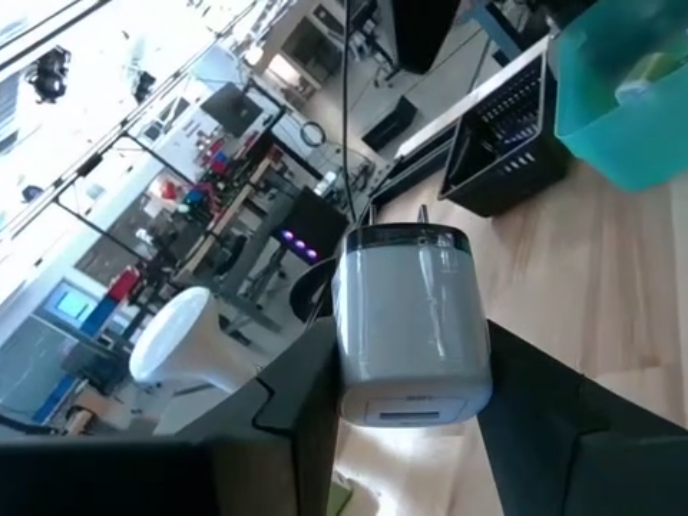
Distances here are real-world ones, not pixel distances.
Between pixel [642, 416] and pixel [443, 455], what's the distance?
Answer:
266mm
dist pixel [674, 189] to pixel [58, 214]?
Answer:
3796mm
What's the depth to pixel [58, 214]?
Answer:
3355mm
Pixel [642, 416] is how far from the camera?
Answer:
59mm
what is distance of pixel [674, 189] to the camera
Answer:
278mm
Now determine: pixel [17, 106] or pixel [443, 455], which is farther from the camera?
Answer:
pixel [17, 106]
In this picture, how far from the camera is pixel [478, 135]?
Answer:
503mm
